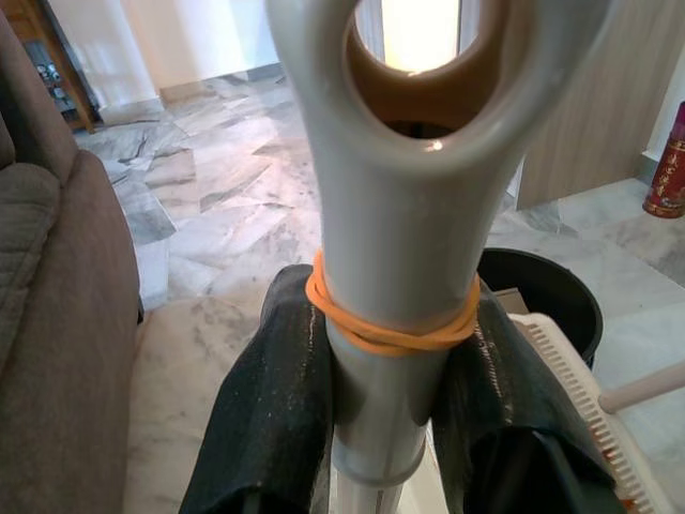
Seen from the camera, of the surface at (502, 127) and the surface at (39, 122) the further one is the surface at (39, 122).
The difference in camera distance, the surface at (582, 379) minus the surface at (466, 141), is 0.404m.
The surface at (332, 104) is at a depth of 0.066m.
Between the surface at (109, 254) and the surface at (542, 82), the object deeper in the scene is the surface at (109, 254).
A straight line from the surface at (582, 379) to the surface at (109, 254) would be 0.891m long.
